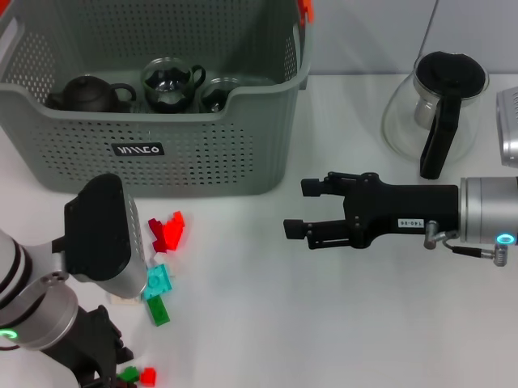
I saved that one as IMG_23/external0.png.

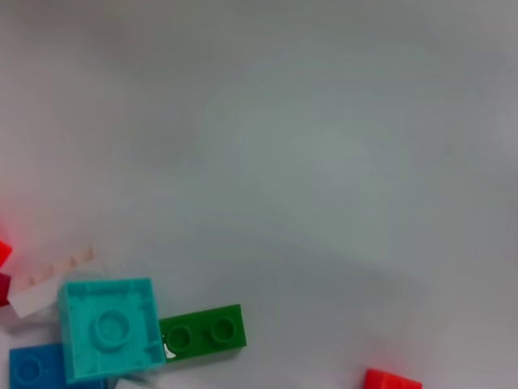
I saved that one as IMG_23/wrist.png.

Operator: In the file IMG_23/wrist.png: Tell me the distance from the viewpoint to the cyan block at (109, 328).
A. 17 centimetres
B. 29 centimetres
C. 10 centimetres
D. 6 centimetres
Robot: A. 17 centimetres
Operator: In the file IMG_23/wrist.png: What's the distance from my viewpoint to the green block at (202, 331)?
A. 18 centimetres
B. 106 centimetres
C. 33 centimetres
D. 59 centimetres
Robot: A. 18 centimetres
